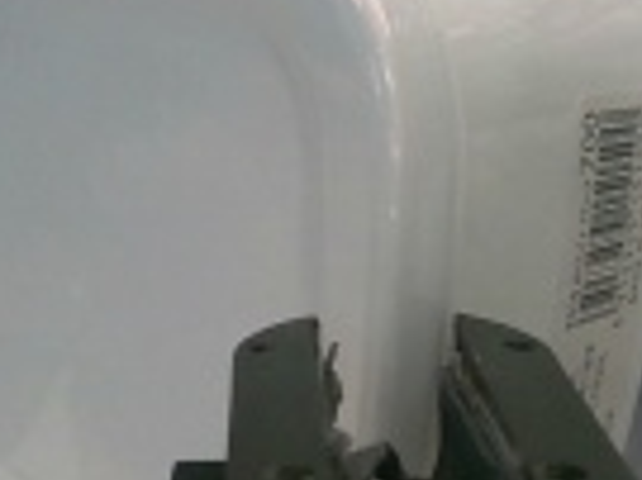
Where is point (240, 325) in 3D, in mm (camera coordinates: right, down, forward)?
(-11, 12, 142)

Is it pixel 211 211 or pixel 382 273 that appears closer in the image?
pixel 382 273

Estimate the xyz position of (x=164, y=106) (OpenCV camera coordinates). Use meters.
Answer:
(-0.022, -0.018, 0.147)

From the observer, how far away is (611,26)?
0.142 metres

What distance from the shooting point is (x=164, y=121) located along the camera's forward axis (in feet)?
0.483

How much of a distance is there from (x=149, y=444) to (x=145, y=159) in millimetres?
46

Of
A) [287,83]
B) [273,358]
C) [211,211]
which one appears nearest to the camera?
[273,358]

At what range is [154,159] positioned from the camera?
152mm

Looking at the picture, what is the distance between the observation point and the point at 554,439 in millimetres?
80

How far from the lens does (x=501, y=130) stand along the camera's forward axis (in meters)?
0.122

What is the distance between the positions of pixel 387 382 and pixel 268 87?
3.8 cm

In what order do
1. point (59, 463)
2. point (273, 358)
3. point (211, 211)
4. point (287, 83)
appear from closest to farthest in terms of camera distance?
point (273, 358)
point (287, 83)
point (211, 211)
point (59, 463)

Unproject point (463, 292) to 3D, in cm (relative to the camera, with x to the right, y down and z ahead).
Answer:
(1.7, 0.6, 12.2)

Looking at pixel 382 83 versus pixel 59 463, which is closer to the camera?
pixel 382 83

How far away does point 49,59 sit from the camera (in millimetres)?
168

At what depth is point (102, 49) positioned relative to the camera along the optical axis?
0.518ft

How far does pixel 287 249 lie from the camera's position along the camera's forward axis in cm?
12.5

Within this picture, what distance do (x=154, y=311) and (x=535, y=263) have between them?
6.0cm

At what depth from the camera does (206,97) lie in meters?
0.136

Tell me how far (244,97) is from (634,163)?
5.8cm

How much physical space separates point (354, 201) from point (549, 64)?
0.036 m

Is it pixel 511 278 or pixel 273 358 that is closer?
pixel 273 358

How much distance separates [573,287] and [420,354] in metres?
0.044
